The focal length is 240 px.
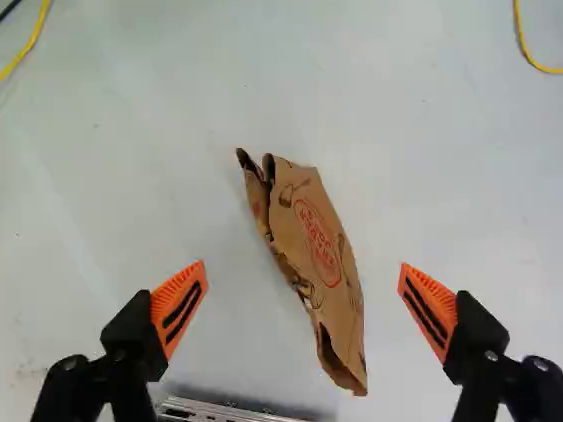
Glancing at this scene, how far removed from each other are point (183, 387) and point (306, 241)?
62.5 cm

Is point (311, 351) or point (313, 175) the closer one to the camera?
point (313, 175)

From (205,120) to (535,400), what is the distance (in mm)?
677

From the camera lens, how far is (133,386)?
0.096 meters

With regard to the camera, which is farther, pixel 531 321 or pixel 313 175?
pixel 531 321

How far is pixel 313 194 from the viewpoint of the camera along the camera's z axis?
0.517 meters

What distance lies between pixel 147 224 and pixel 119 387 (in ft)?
2.015

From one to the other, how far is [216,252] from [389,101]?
0.593 metres

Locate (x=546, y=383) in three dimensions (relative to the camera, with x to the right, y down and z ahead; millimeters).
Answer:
(104, 68, 79)

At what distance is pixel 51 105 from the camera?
628 mm

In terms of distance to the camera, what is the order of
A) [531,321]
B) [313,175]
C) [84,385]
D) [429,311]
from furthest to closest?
[531,321] → [313,175] → [429,311] → [84,385]

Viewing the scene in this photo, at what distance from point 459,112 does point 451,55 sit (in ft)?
0.474

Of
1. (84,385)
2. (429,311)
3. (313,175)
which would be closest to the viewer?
(84,385)

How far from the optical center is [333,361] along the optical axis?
33.4cm

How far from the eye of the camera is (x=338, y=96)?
59.6cm

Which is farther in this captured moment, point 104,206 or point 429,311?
point 104,206

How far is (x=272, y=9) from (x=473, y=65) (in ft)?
1.734

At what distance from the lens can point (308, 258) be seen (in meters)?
0.351

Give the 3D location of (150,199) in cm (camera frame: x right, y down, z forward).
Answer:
(-33.0, -2.9, 63.7)

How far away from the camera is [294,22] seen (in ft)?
1.928

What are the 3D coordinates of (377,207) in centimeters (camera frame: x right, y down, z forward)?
(25.5, -1.0, 61.5)

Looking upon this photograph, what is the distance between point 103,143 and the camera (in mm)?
630

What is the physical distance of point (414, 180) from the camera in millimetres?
604
